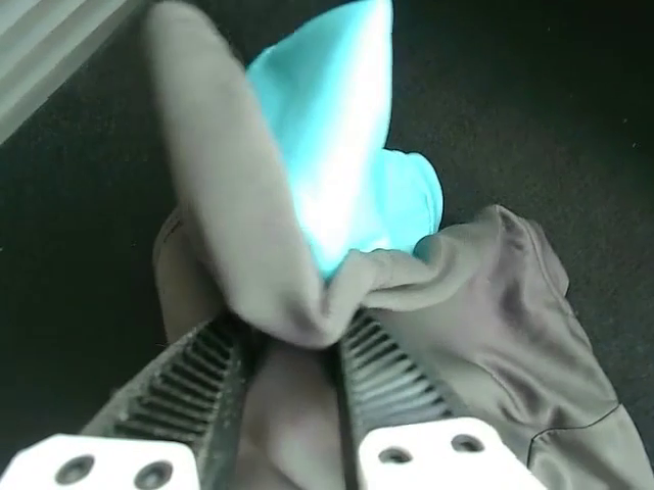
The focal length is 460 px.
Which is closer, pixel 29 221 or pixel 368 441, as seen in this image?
pixel 368 441

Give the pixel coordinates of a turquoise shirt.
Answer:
[347,143]

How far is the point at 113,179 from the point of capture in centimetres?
32.0

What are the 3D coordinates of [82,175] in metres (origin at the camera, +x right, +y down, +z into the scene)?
(-0.162, -0.044, 0.323)

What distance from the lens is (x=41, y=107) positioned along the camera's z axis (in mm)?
339

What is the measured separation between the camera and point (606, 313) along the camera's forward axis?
265 millimetres

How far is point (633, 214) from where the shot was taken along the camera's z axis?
10.84 inches

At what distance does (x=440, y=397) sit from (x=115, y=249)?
0.847ft

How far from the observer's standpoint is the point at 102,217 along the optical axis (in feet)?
1.03

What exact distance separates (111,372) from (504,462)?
26.2 cm

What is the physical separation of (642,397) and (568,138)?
0.16m

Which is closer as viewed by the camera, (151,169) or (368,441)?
(368,441)

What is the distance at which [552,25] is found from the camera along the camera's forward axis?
0.31m

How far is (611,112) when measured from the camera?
0.956 ft

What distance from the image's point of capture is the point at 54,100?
1.113 feet

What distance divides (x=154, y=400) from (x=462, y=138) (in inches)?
9.94

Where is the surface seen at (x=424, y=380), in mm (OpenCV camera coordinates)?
(26, 34, 113)
